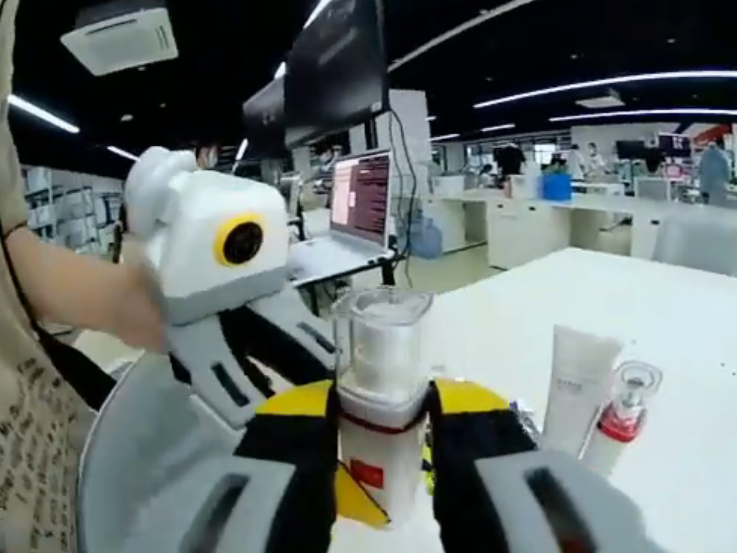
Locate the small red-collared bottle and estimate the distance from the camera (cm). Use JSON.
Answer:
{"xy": [623, 424], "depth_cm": 15.6}

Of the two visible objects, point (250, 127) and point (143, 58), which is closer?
point (250, 127)

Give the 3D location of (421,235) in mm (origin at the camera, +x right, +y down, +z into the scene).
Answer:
(639, -491, 3785)

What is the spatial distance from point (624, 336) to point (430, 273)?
2871 mm

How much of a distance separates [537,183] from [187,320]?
10.185ft

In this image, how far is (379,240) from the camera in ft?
2.39

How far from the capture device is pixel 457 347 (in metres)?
0.56

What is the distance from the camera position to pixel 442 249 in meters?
3.88

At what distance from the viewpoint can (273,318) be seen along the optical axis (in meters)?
0.17

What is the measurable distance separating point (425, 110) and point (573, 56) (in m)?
2.60

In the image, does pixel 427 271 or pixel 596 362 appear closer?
pixel 596 362

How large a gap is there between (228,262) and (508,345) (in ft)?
1.70

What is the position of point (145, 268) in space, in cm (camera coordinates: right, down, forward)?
(-11.5, 0.0, 13.3)

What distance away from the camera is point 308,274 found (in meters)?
0.66

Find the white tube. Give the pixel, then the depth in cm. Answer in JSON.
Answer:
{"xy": [581, 386], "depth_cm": 19.4}

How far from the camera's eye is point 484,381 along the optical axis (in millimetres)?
444

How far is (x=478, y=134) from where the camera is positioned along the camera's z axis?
5038 millimetres

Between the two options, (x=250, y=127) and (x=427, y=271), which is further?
(x=427, y=271)

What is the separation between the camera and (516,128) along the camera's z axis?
15.546 ft
